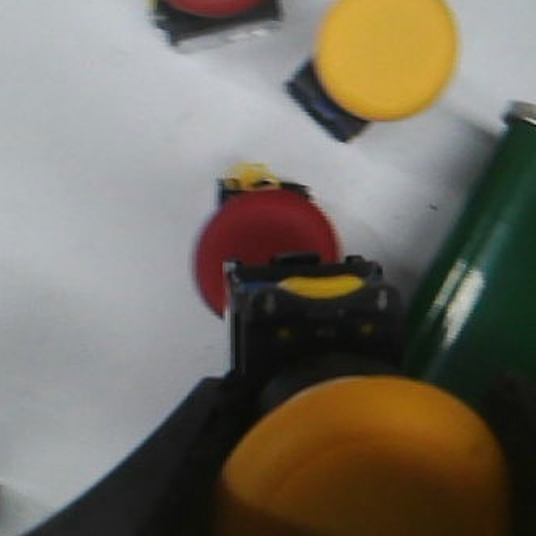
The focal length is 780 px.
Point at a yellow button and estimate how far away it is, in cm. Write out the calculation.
Position in the image: (388, 36)
Edge pixels: (317, 48), (456, 48)
Apparent size = 456 - 317 = 139 px
True size ≈ 3.7 cm
Distance = focal length · true size / apparent size = 780 · 3.7 / 139 = 20.8 cm
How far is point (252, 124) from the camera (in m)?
0.275
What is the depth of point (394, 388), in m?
0.101
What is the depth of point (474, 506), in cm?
9.8
